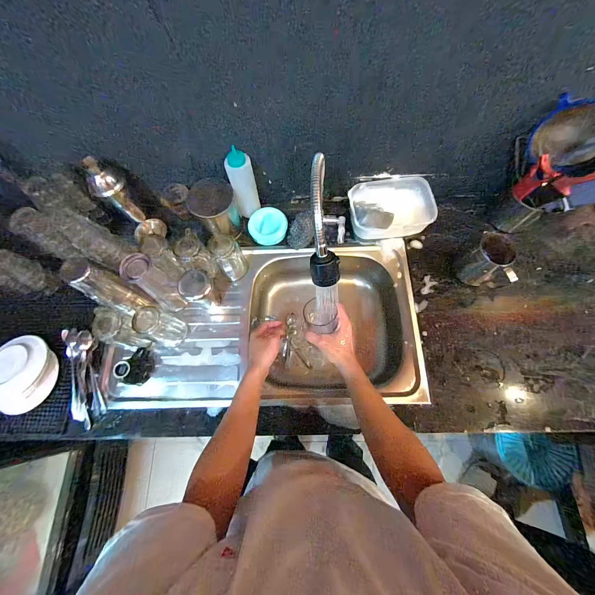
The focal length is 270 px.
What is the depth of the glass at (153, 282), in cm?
60.2
